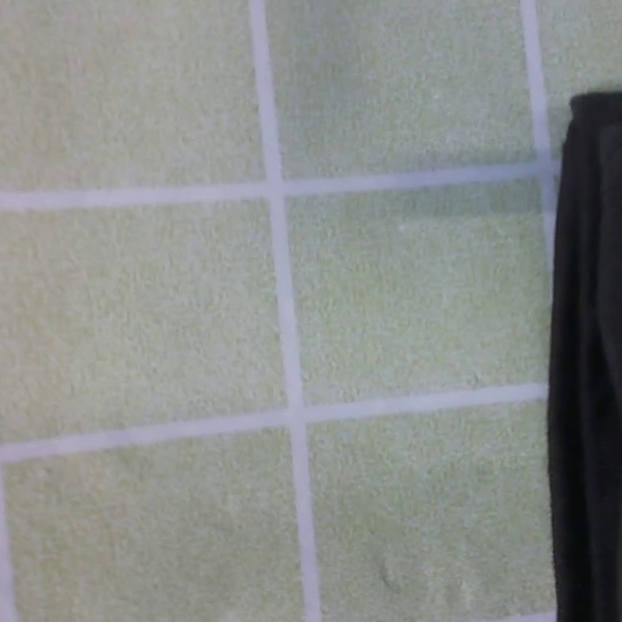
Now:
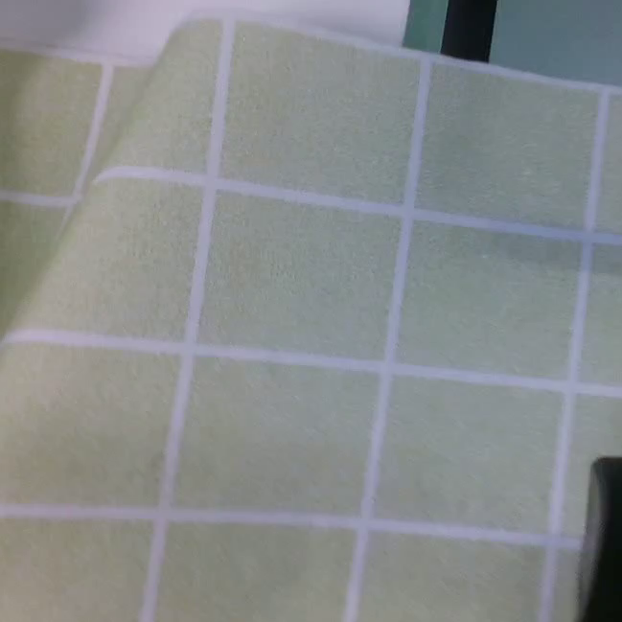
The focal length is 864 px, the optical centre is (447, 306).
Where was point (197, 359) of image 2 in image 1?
[7, 468]
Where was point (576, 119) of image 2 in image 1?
[491, 4]
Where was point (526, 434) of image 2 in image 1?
[513, 466]
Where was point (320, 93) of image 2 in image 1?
[105, 40]
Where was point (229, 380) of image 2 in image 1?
[63, 487]
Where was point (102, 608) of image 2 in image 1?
out of view
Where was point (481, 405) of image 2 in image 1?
[441, 439]
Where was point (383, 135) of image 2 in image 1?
[217, 84]
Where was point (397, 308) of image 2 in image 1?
[291, 327]
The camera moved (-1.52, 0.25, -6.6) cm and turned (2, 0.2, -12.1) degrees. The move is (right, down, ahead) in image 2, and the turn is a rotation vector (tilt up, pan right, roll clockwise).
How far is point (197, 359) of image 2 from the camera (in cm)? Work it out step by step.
In image 1: (7, 468)
Lens distortion: small
Corrected for the turn = (7, 468) rotated by (-2, -0.2, 12.1) degrees = (-27, 402)
Parallax in x = -27 - 197 = -224 px
Pixels from centre = -27 - 447 = -474 px
Depth = (focal length * move right - pixels from centre * move ahead) / parallax = (864 * (-1.52) - (-474) * (-6.6)) / (-224) = (-1313.28 - 3128.4) / (-224) = -4441.68 / (-224) = 19.8 cm
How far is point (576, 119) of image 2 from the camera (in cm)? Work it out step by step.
In image 1: (491, 4)
Lens distortion: small
Corrected for the turn = (491, 4) rotated by (-2, -0.2, 12.1) degrees = (546, 53)
Parallax in y = 53 - 119 = -66 px
Pixels from centre = 53 - 306 = -253 px
Depth = (focal length * move down - pixels from centre * move ahead) / parallax = (864 * 0.25 - (-253) * (-6.6)) / (-66) = (216 - 1669.8) / (-66) = -1453.8 / (-66) = 22.0 cm
